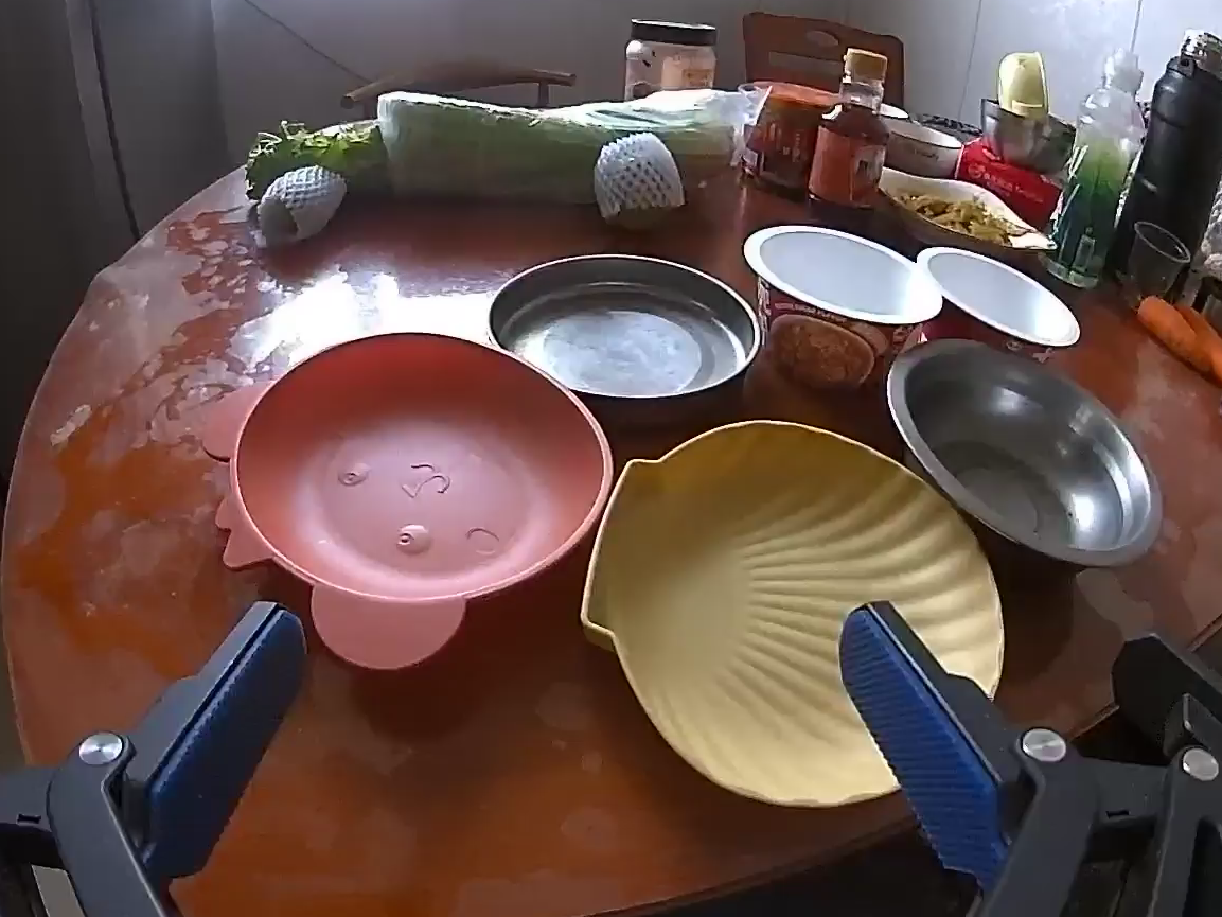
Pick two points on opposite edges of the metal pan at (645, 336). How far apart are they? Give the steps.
Real size ≈ 13.9 cm
Edge pixels: (489, 322), (756, 352)
Apparent size = √((756 - 489)² + (352 - 322)²) = 269 px
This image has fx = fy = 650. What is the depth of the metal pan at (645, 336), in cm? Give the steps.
Distance from the camera = focal length × real size / apparent size = 650 × 13.9 / 269 = 33.6 cm
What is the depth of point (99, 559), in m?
0.212
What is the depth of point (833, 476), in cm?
24.9
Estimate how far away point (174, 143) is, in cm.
92.7
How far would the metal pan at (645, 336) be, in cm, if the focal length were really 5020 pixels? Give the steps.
Distance from the camera = focal length × real size / apparent size = 5020 × 13.9 / 269 = 259.4 cm
